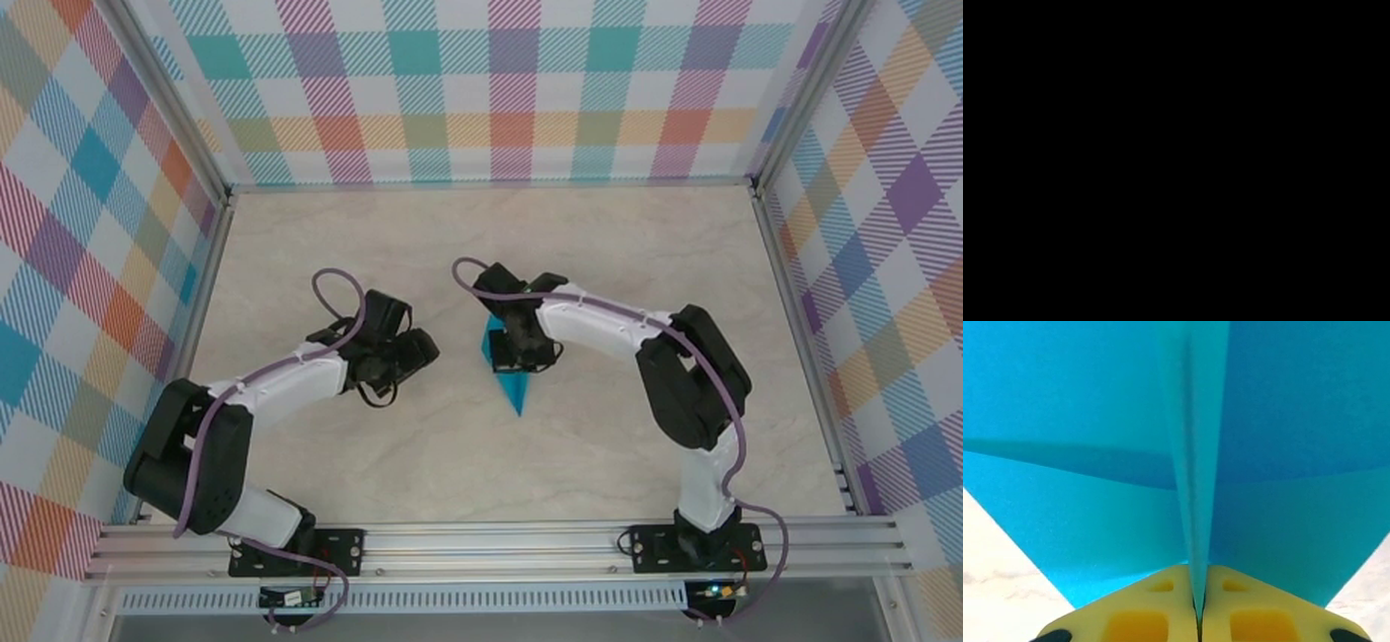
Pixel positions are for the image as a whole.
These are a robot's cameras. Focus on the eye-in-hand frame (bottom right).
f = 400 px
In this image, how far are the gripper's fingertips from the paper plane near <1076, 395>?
Approximately 5.3 cm.
